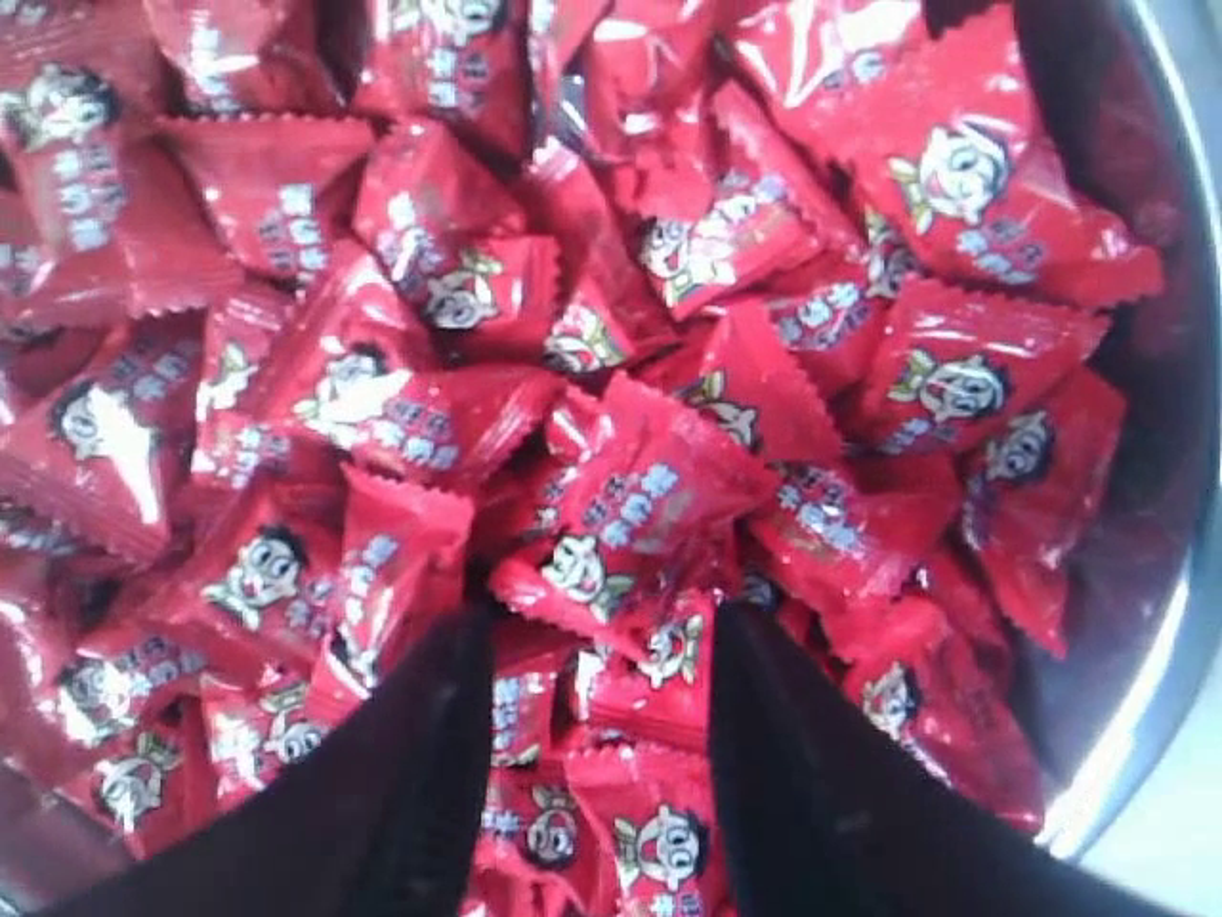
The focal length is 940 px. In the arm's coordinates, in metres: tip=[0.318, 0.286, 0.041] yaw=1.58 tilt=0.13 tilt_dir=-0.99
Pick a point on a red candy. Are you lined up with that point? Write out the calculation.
Red candy: pixel (1037, 478)
Spot straight below the gripper: (618, 577)
Error right in the picture ≈ 0.059 m
Error up in the picture ≈ 0.015 m
Picture right, in the arm's axes = (cos(yaw), sin(yaw)) = (cos(1.58), sin(1.58)) = (-0.009, 1.000)
Picture up, in the arm's axes = (-sin(yaw), cos(yaw)) = (-1.000, -0.009)
Move = error right * picture right + error up * picture up = 0.059 * (-0.009, 1.000) + 0.015 * (-1.000, -0.009) = (-0.016, 0.059) m
Goal = tip + move = (0.318, 0.286) + (-0.016, 0.059) = (0.302, 0.345) m
Distance to move = sqrt((-0.016)^2 + 0.059^2) = 0.061 m
Lined up (within 0.02 m)? 0.061 >= 0.02, so no
